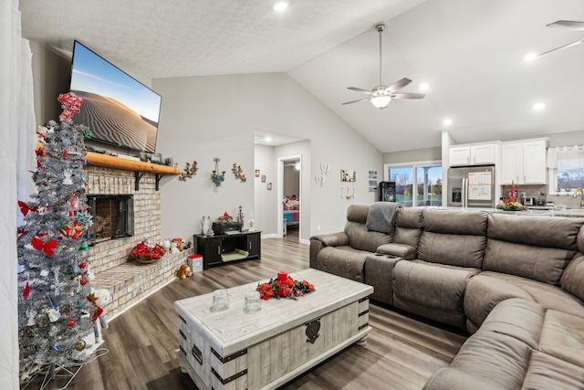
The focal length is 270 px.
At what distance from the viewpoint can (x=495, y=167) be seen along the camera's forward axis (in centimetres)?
572

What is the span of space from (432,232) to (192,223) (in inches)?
143

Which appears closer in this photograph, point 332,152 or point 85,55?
point 85,55

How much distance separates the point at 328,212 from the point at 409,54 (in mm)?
3671

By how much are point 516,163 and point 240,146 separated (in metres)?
5.64

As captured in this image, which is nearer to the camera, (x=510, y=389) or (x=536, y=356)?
(x=510, y=389)

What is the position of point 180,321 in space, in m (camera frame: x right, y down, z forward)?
(-0.76, 0.87, 1.86)

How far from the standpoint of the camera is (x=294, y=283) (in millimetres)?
2139

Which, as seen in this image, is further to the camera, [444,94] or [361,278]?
[444,94]

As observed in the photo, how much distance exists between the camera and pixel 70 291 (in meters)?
1.82

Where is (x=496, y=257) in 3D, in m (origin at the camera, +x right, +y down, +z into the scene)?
(1.97, 0.60, 2.63)

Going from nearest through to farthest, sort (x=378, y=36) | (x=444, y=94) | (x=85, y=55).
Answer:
(x=85, y=55) → (x=378, y=36) → (x=444, y=94)

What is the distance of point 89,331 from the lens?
1.95 m

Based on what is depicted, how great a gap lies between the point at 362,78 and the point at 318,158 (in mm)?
1975

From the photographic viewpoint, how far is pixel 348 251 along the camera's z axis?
3.44 m

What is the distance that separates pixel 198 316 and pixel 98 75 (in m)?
2.68

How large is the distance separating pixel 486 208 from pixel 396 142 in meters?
2.78

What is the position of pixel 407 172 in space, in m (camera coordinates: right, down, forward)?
(3.35, -0.66, 7.92)

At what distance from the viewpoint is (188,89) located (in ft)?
14.8

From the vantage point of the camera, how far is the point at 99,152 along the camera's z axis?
9.29 feet

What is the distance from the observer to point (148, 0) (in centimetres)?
236

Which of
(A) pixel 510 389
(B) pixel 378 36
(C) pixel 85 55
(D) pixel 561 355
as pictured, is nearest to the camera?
(A) pixel 510 389

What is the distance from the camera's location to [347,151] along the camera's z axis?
7160 mm
